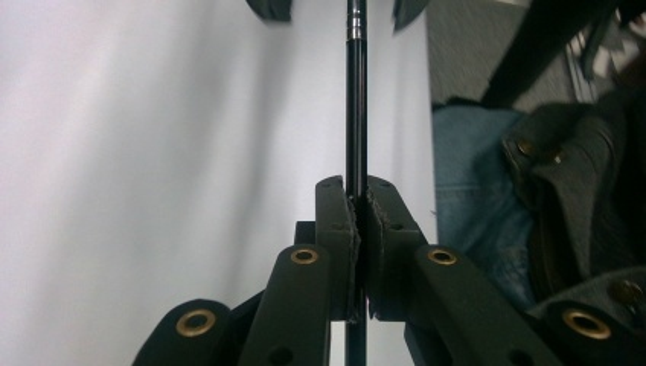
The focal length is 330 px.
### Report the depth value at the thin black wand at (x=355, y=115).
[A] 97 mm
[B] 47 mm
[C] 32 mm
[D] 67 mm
[A] 97 mm

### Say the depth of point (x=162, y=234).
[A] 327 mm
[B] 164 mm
[B] 164 mm

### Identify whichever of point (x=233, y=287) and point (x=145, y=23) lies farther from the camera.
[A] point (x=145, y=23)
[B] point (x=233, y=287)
[A] point (x=145, y=23)

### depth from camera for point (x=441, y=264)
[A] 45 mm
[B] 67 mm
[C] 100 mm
[B] 67 mm

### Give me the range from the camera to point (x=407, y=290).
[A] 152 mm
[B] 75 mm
[B] 75 mm

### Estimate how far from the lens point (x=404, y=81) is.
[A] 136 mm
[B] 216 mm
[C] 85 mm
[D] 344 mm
[B] 216 mm

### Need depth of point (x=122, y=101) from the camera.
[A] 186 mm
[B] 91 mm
[A] 186 mm

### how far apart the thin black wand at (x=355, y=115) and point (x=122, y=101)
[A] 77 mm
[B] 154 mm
[B] 154 mm

